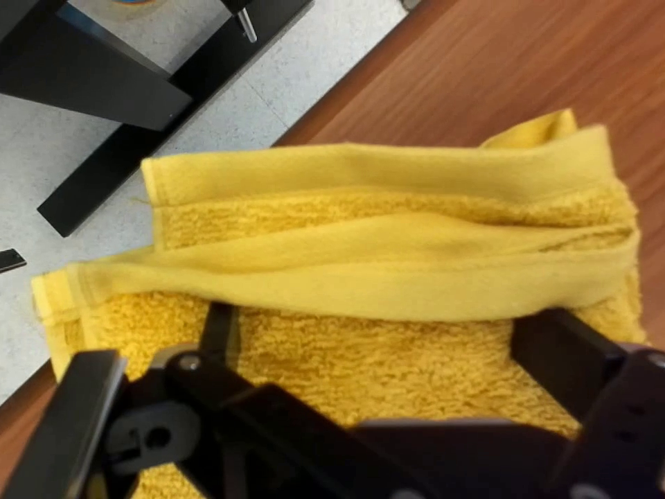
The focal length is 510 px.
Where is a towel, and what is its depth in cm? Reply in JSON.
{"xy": [380, 248], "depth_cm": 14.4}
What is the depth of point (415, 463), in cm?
8.4
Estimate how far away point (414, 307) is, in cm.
14.2
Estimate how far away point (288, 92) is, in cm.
88.9
